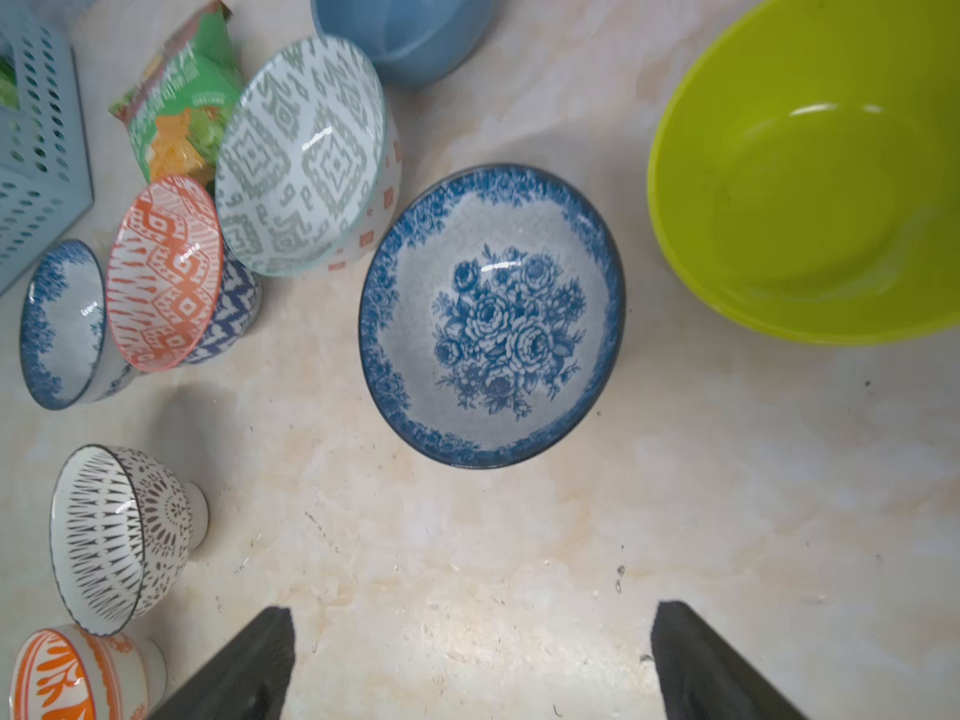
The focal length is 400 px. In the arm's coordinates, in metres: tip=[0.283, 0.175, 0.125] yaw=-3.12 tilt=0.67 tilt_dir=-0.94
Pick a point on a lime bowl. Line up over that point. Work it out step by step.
Lime bowl: pixel (850, 187)
Going straight down, the gripper lands at: (562, 504)
Gap right in the picture ~ 0.111 m
Gap up in the picture ~ 0.123 m
Picture right, in the arm's axes = (cos(yaw), sin(yaw)) = (cos(-3.12), sin(-3.12)) = (-1.000, -0.022)
Picture up, in the arm's axes = (-sin(yaw), cos(yaw)) = (0.022, -1.000)
Move = gap right * picture right + gap up * picture up = 0.111 * (-1.000, -0.022) + 0.123 * (0.022, -1.000) = (-0.108, -0.125) m
Goal = tip + move = (0.283, 0.175) + (-0.108, -0.125) = (0.175, 0.050) m
Length of the move = sqrt((-0.108)**2 + (-0.125)**2) = 0.165 m
Lined up already (within 0.02 m)? 0.165 >= 0.02, so no
